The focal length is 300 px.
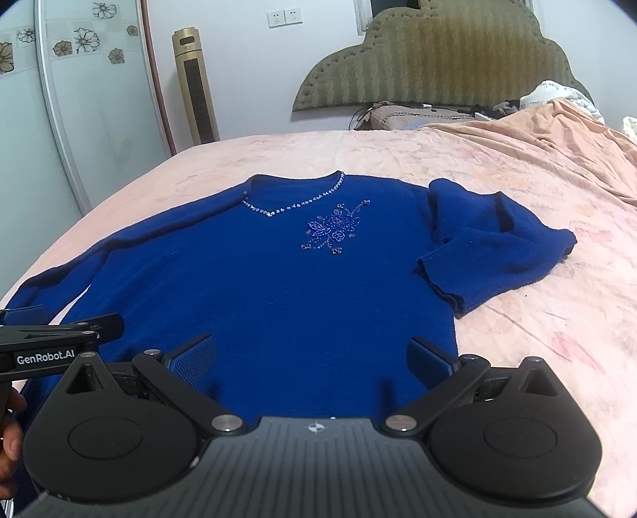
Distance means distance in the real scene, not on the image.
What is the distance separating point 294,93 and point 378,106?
43.6 cm

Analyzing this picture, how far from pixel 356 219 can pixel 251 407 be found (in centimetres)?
25.0

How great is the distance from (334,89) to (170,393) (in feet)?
5.147

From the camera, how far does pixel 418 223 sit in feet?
1.090

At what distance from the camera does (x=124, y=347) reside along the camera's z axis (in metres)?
0.217

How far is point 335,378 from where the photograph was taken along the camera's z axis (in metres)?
0.187

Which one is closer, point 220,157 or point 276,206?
point 276,206

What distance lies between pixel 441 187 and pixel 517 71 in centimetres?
163.7

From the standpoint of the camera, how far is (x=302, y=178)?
1.582 feet

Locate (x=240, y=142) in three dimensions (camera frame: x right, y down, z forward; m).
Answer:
(-0.212, -0.352, 0.777)

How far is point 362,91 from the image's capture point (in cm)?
132.1

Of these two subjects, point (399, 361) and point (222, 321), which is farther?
point (222, 321)

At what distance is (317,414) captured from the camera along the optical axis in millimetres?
167

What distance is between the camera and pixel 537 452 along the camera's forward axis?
0.038m

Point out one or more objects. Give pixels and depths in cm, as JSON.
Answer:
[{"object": "pink bedspread", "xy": [517, 191], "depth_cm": 37.5}, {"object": "headboard", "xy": [434, 59], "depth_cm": 117.8}, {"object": "beaded flower motif", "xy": [334, 233], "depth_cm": 33.5}, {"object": "long-sleeved sweater", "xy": [278, 287], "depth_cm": 26.9}, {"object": "beaded neckline", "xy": [294, 205], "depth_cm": 39.9}]

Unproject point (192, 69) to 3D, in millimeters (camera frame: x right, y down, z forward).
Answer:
(-557, -896, 1057)

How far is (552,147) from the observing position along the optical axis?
49.4cm

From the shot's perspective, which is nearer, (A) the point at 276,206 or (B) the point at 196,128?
(A) the point at 276,206
